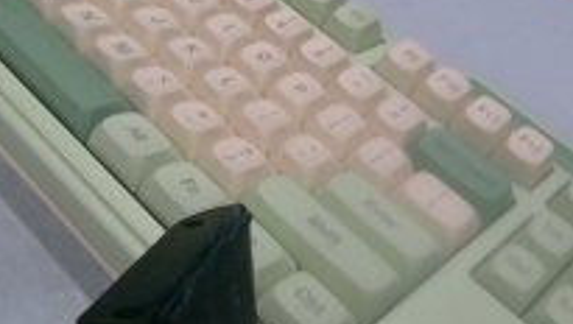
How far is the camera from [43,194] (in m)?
0.190

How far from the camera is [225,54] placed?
8.75 inches

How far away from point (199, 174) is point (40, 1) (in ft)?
0.297

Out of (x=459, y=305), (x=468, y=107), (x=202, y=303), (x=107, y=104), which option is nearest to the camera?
(x=202, y=303)

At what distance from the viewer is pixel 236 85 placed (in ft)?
0.675

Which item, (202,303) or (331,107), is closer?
(202,303)

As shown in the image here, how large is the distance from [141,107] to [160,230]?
0.150ft

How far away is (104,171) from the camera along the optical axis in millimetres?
180

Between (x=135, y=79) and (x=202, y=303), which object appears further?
(x=135, y=79)

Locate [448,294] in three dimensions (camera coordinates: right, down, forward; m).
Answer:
(0.045, 0.037, 0.163)

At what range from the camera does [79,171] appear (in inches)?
7.06

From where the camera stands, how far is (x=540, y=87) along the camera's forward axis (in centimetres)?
31.0

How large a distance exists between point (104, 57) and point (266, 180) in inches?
2.69

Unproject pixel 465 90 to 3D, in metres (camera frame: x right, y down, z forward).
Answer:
(0.065, -0.026, 0.216)

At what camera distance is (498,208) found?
7.32 inches

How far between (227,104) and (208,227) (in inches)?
4.38

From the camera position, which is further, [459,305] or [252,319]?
[459,305]

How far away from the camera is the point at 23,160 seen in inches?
7.60

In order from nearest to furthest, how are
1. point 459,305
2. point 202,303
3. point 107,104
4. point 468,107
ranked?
point 202,303 < point 459,305 < point 107,104 < point 468,107

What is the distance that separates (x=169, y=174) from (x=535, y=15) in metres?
0.294

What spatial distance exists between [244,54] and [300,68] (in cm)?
2.0

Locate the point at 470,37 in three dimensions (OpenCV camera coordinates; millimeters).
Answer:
(103, -70, 335)

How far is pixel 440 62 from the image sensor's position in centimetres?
30.6
